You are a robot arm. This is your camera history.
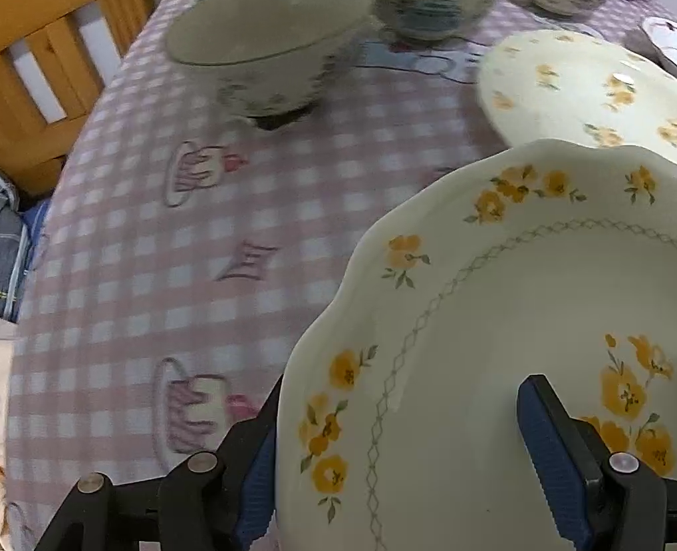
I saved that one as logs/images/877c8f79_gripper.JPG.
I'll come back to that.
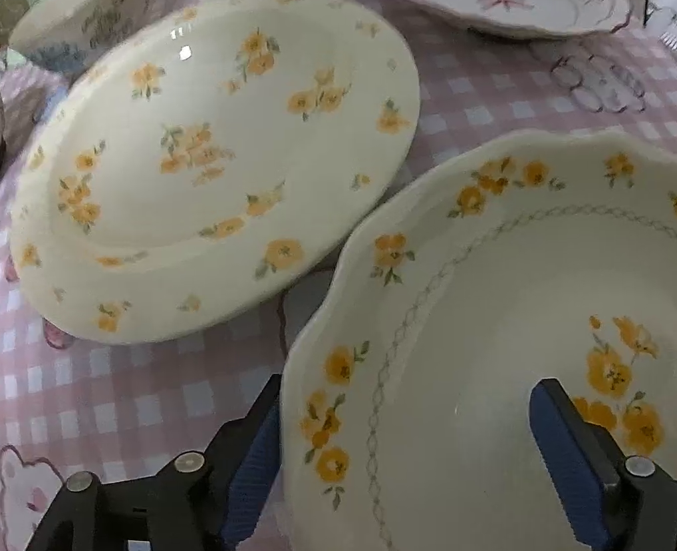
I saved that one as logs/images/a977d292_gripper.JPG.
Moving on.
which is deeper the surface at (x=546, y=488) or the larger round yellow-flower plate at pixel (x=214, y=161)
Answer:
The larger round yellow-flower plate at pixel (x=214, y=161).
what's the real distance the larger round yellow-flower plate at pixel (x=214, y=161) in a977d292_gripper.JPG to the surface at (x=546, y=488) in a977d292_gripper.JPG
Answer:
18.5cm.
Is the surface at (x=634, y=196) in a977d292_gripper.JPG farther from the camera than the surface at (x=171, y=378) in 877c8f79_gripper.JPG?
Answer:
Nope.
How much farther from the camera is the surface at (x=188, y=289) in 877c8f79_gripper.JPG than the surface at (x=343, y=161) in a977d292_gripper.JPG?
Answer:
6.2cm.
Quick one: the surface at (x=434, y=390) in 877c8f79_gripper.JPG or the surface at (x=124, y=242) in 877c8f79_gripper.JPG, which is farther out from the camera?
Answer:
The surface at (x=124, y=242) in 877c8f79_gripper.JPG.
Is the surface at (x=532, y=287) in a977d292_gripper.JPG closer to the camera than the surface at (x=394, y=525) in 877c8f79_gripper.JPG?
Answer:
Nope.
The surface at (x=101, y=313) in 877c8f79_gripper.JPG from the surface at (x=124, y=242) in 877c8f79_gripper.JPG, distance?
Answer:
4.4cm.
